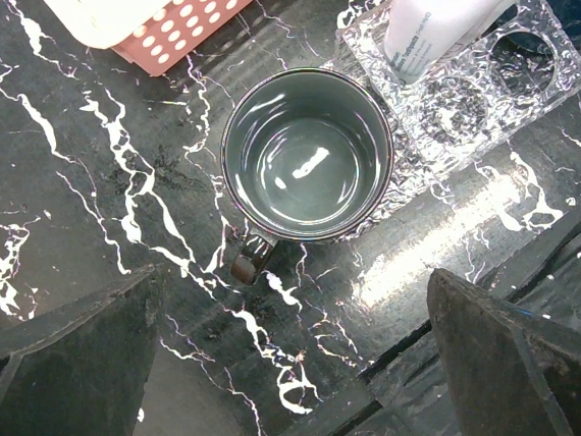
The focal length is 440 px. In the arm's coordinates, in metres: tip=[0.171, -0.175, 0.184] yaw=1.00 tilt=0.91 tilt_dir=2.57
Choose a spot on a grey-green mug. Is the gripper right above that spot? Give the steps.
Grey-green mug: at (307, 154)
Spot straight below the gripper: (300, 256)
Offset right in the picture ~ 0.005 m
Offset up in the picture ~ 0.072 m
Picture right, in the arm's axes = (cos(yaw), sin(yaw)) = (cos(1.00), sin(1.00)) = (0.540, 0.841)
Picture up, in the arm's axes = (-sin(yaw), cos(yaw)) = (-0.841, 0.540)
Move = offset right * picture right + offset up * picture up = 0.005 * (0.540, 0.841) + 0.072 * (-0.841, 0.540) = (-0.058, 0.043) m
Goal = tip + move = (0.171, -0.175) + (-0.058, 0.043) = (0.113, -0.132) m
Length of the move = sqrt((-0.058)**2 + 0.043**2) = 0.072 m
Lined up (within 0.02 m)? 0.072 >= 0.02, so no
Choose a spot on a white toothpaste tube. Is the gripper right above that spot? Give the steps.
White toothpaste tube: at (434, 26)
Spot straight below the gripper: (300, 256)
Offset right in the picture ~ 0.060 m
Offset up in the picture ~ 0.106 m
Picture right, in the arm's axes = (cos(yaw), sin(yaw)) = (cos(1.00), sin(1.00)) = (0.540, 0.841)
Picture up, in the arm's axes = (-sin(yaw), cos(yaw)) = (-0.841, 0.540)
Move = offset right * picture right + offset up * picture up = 0.060 * (0.540, 0.841) + 0.106 * (-0.841, 0.540) = (-0.057, 0.108) m
Goal = tip + move = (0.171, -0.175) + (-0.057, 0.108) = (0.114, -0.067) m
Length of the move = sqrt((-0.057)**2 + 0.108**2) = 0.122 m
Lined up (within 0.02 m)? 0.122 >= 0.02, so no
